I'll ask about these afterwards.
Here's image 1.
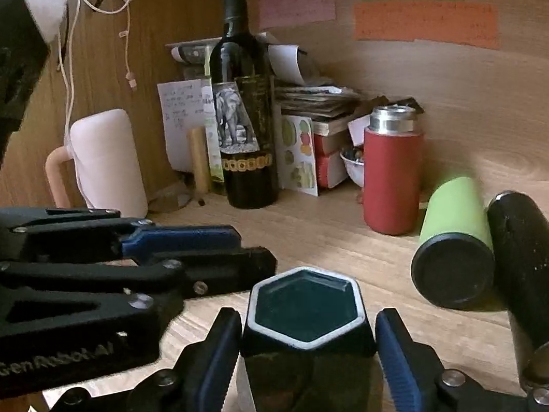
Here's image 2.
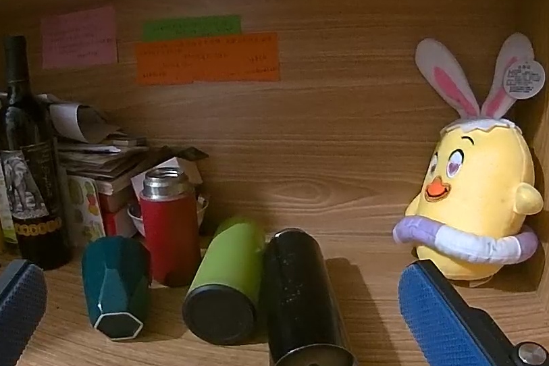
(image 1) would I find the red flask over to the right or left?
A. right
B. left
A
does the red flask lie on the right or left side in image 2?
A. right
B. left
B
